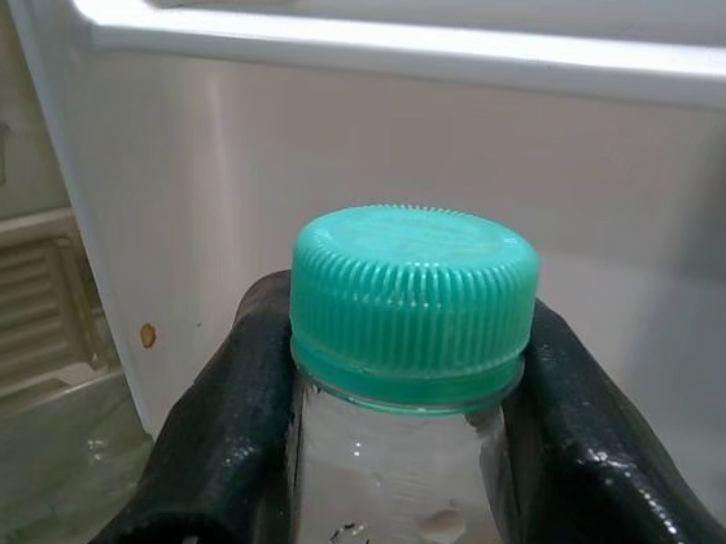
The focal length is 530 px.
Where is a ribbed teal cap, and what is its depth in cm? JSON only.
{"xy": [414, 298], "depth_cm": 5.8}
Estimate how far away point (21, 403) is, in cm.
48.3
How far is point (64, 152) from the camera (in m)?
0.203
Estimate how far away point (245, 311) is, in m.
0.081
